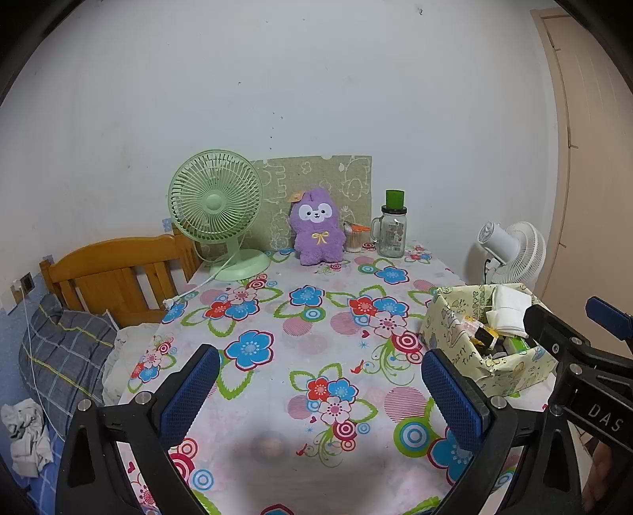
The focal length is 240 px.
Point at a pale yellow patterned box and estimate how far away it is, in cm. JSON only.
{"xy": [504, 376], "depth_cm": 20.5}
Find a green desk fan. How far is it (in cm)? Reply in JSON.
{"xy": [214, 197], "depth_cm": 45.7}
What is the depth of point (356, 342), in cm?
38.8
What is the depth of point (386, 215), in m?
0.639
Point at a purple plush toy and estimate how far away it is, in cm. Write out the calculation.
Location: (319, 240)
Edges: (294, 231), (338, 222)
Apparent size = sqrt((338 - 294)**2 + (231 - 222)**2) = 45 px
Actual size ~ 12.1 cm
Distance = focal length * actual size / apparent size = 240 * 12.1 / 45 = 64.5 cm
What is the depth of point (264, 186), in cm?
68.6
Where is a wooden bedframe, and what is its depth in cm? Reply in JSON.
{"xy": [115, 296], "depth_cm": 71.5}
